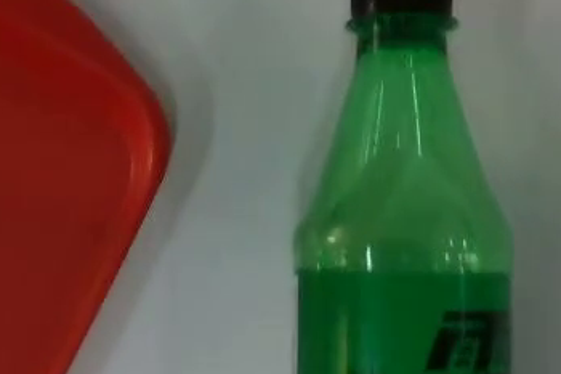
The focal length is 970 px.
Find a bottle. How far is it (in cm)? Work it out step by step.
Pixel: (403, 243)
Edge pixels: (298, 270), (510, 270)
Size in pixels = 510 - 298 = 212 px
Real size ≈ 5.5 cm
Depth = focal length · real size / size in pixels = 970 · 5.5 / 212 = 25.2 cm
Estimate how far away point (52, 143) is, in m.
0.299
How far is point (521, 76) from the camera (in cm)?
29.5
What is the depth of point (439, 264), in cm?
24.1
